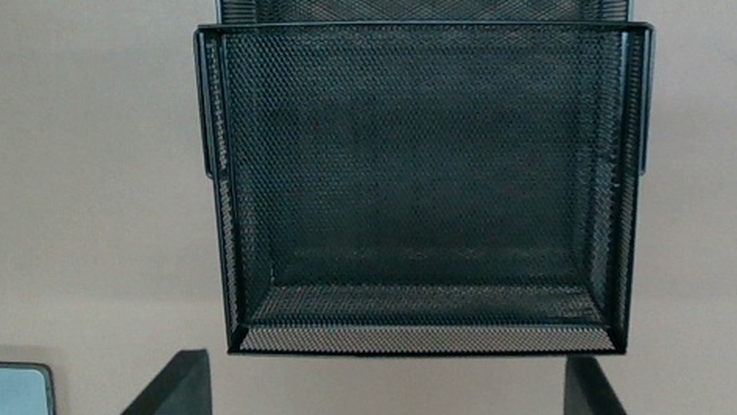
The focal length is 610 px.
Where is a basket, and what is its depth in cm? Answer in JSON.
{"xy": [423, 63], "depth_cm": 48.2}
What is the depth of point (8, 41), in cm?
48.2
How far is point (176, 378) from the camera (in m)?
0.13
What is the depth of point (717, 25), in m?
0.48
